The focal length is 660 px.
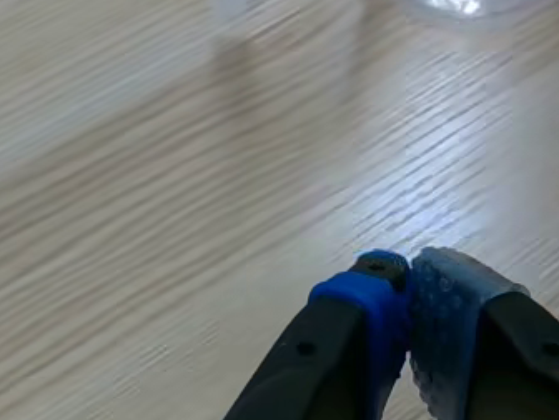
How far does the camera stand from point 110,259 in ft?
0.706

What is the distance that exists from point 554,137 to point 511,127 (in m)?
0.014

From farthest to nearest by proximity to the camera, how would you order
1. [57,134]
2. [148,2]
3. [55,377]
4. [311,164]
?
[148,2]
[57,134]
[311,164]
[55,377]

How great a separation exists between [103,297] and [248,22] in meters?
0.117

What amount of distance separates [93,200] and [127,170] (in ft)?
0.049

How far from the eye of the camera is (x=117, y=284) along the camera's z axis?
21.0 centimetres

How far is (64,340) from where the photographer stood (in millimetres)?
204

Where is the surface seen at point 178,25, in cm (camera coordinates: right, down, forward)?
(-3.8, -7.0, 26.2)

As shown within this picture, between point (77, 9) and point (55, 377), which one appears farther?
point (77, 9)

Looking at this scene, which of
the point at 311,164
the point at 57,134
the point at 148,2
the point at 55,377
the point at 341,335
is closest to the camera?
the point at 341,335

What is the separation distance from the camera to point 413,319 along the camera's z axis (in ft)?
0.420

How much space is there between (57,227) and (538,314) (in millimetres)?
170

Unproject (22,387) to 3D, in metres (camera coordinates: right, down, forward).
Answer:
(-0.075, 0.053, 0.199)

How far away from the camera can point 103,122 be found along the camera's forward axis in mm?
244

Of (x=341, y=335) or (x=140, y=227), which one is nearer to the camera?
(x=341, y=335)

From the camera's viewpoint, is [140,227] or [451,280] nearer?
[451,280]

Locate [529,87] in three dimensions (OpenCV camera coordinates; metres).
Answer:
(0.085, -0.042, 0.217)

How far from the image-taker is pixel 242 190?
0.219 meters

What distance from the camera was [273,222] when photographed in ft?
0.690

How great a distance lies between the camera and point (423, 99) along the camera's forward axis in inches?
8.79

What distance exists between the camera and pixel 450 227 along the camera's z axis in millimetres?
197

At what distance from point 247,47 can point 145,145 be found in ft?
0.174

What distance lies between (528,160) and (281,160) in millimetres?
80
